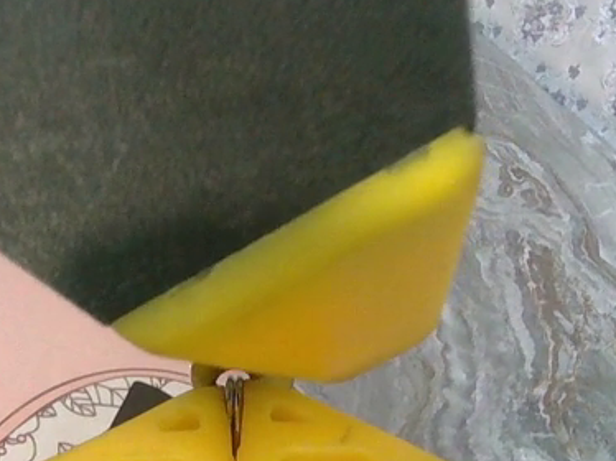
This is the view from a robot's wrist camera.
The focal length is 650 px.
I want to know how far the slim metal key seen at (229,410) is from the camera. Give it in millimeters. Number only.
84

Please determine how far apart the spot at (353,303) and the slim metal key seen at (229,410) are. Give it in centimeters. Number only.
2.7

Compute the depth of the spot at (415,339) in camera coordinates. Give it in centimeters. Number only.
8.5

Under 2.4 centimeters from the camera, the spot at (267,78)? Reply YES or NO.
NO

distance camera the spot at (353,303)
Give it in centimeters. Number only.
6.8

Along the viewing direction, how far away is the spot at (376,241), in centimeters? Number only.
5.8

